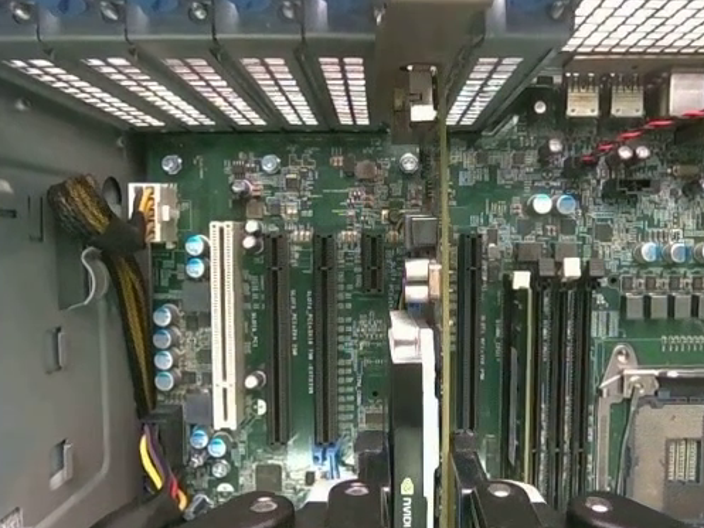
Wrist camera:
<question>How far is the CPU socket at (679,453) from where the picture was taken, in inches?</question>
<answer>9.2 in</answer>
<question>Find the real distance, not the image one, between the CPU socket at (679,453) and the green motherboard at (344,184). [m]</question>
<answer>0.188 m</answer>
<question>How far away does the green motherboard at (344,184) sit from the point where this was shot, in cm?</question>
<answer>23.9 cm</answer>
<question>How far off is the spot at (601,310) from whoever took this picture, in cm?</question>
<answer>23.4 cm</answer>
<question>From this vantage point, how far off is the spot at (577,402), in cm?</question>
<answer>23.4 cm</answer>
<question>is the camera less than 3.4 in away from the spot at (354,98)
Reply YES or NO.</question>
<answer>NO</answer>
